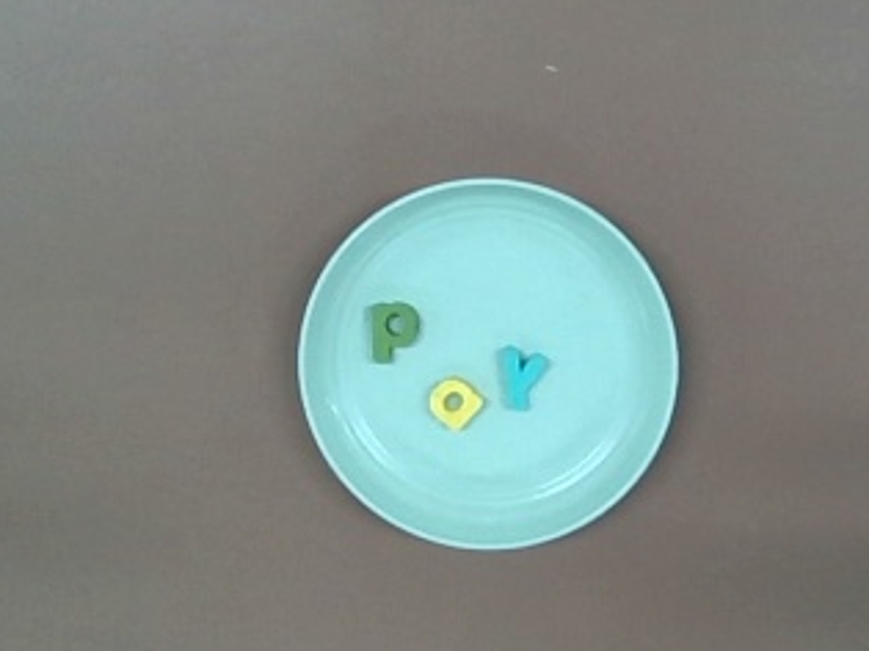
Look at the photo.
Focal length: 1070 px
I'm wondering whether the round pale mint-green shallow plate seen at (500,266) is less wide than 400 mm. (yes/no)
yes
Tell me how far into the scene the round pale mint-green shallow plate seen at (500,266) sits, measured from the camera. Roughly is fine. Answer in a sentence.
The depth at the round pale mint-green shallow plate seen at (500,266) is 569 mm.
